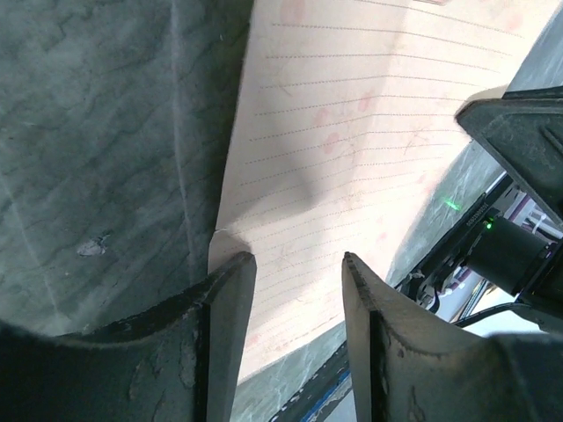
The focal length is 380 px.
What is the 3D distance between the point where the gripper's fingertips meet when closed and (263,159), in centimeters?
4.3

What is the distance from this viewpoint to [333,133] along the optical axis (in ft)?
0.48

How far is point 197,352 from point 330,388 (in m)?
0.28

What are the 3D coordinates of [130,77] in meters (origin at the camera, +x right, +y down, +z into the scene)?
(-0.034, -0.030, 0.087)

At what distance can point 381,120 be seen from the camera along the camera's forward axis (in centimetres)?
16.1

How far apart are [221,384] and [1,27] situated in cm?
9.1

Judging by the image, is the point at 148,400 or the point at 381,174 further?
the point at 381,174

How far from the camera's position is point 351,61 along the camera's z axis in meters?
0.13

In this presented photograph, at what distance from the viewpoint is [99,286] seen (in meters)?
0.11

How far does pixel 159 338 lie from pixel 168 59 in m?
0.06

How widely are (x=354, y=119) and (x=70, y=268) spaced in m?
0.11

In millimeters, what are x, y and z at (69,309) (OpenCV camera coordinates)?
(-59, 27, 109)

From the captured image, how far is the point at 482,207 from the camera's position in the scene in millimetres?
362

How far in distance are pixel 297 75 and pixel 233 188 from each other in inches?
1.64

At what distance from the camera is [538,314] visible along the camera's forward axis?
305 mm

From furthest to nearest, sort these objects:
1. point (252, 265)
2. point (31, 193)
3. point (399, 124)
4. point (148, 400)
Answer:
point (399, 124) > point (252, 265) > point (31, 193) > point (148, 400)

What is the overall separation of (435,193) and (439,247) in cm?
10.1

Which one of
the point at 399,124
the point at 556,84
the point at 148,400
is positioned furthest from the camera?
the point at 556,84

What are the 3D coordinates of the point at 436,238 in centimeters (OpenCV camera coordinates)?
(13.7, 2.4, 32.5)

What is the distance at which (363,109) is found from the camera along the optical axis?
0.15 meters

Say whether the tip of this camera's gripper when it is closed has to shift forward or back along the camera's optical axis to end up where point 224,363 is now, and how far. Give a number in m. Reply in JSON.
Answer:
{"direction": "back", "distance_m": 0.045}

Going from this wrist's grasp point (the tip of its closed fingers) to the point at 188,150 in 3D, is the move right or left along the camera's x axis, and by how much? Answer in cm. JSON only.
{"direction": "left", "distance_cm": 3.1}

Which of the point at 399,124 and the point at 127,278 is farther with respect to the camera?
the point at 399,124

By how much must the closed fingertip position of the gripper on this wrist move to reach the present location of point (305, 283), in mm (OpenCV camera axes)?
(8, 19, 47)

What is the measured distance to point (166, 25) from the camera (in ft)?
0.28

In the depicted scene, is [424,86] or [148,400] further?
[424,86]

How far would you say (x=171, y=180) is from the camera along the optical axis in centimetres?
10.9
